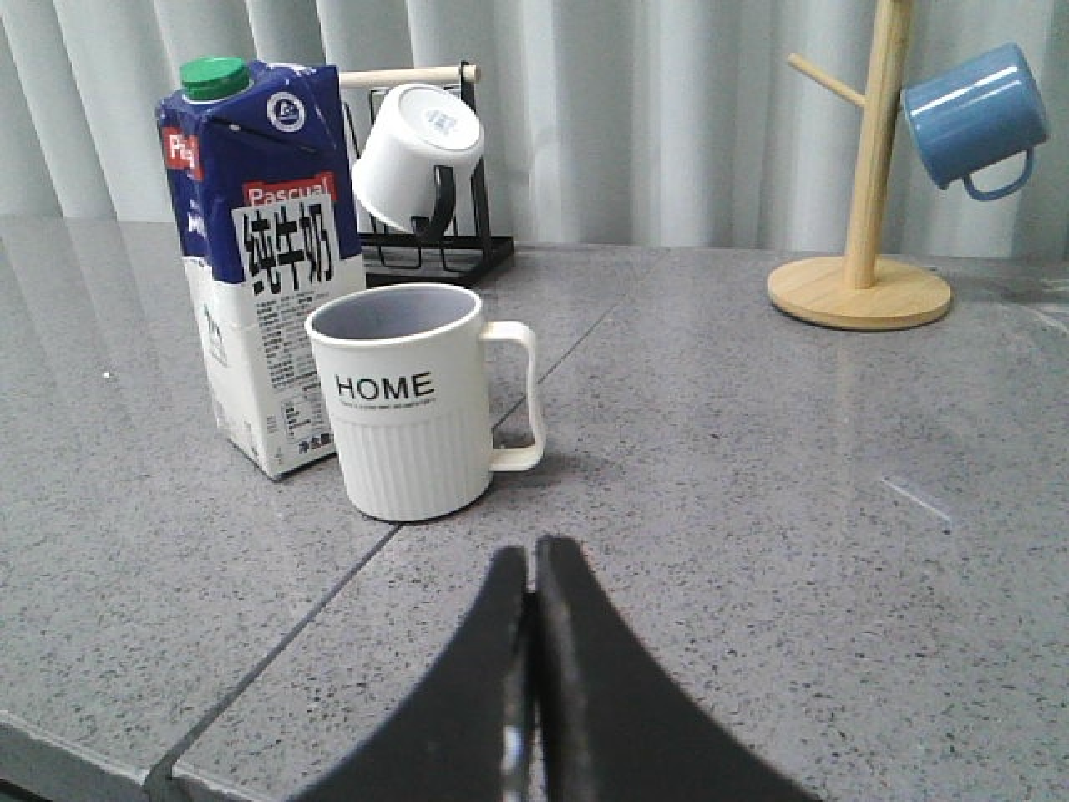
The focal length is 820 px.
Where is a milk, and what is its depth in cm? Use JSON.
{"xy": [264, 258], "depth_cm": 39.9}
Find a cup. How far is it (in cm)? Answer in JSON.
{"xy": [413, 403], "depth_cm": 36.8}
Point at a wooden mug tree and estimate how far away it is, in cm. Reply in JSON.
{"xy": [861, 284], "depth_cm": 60.6}
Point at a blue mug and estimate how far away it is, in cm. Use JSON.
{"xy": [972, 114], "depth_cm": 52.5}
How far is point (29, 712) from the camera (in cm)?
30.6
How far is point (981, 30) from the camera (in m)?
0.628
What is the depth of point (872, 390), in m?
0.489
